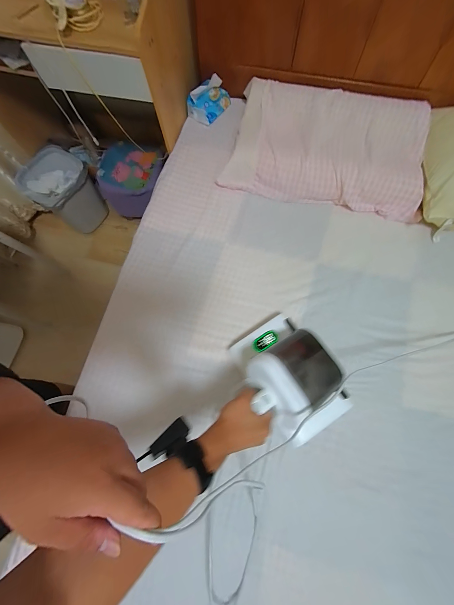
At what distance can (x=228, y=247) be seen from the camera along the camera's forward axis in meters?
0.74

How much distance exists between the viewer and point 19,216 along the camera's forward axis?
1206 mm

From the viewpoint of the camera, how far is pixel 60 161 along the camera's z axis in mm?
1121

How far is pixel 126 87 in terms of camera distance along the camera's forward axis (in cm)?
65.7

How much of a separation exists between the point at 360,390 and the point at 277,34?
40.61 inches

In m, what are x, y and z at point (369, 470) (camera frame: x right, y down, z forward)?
(0.329, 0.388, 0.558)

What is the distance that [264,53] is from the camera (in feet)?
2.46

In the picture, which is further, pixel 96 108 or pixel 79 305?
pixel 79 305

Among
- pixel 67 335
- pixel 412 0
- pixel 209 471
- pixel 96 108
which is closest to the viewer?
pixel 209 471

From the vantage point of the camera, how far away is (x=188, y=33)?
680mm

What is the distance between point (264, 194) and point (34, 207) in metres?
1.22

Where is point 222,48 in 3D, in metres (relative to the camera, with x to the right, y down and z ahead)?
(-0.014, -0.780, 0.740)

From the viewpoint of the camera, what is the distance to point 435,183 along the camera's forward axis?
678mm

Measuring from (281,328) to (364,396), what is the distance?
274 mm

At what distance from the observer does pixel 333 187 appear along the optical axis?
738 millimetres

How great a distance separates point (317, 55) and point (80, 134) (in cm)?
101.3

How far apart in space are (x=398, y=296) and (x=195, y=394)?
62.1 cm

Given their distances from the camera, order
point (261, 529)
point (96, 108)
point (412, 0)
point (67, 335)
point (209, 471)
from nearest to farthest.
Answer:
point (209, 471) < point (261, 529) < point (412, 0) < point (96, 108) < point (67, 335)

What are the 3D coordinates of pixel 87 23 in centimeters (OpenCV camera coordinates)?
(-35.1, -70.3, 60.7)

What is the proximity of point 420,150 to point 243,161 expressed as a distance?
1.743 feet

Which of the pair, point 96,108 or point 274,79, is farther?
point 96,108

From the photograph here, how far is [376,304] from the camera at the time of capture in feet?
2.21

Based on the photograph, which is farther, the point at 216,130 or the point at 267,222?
the point at 216,130
